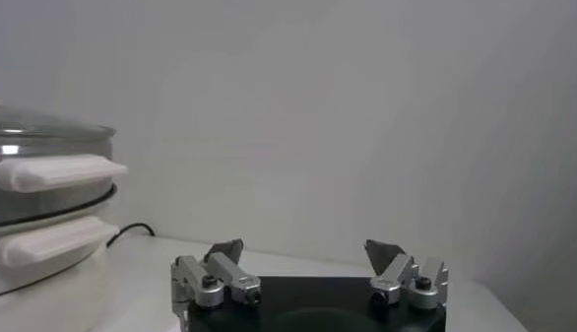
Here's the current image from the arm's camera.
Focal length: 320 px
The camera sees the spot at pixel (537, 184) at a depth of 20 inches.
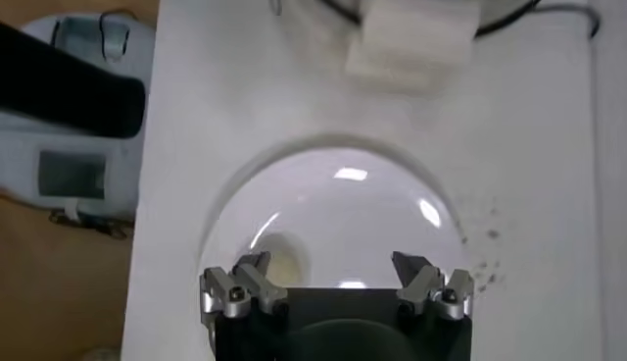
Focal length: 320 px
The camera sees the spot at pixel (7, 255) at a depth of 42 inches.
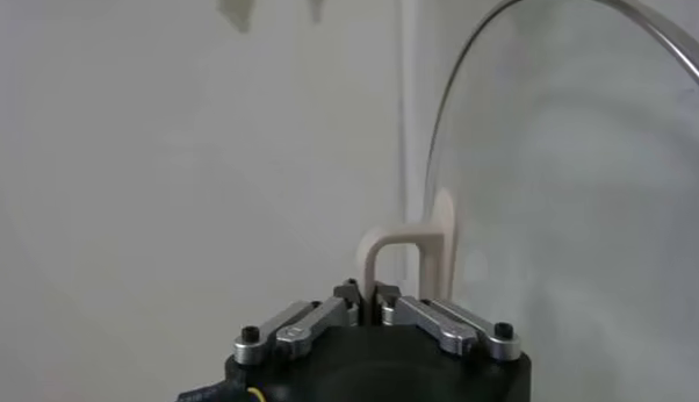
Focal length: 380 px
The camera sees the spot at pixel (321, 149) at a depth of 23 inches.
